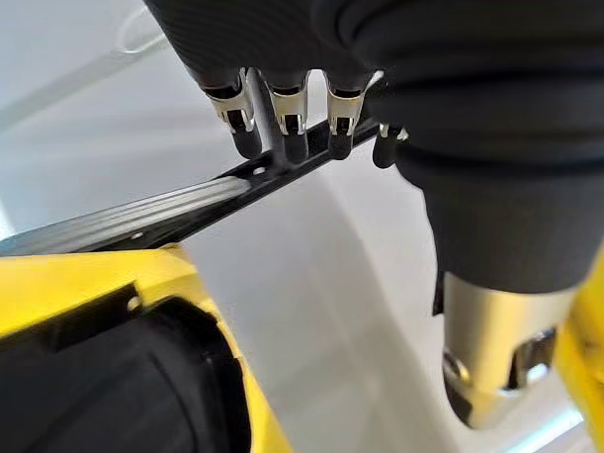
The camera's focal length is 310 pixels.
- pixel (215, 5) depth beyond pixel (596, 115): 2.7 centimetres
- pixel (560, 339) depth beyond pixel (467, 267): 29.5 centimetres
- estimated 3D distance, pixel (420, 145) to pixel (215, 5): 5.7 centimetres
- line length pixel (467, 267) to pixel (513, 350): 2.5 centimetres
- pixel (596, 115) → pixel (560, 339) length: 44.5 centimetres
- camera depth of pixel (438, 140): 6.1 centimetres
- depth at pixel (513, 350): 7.3 centimetres
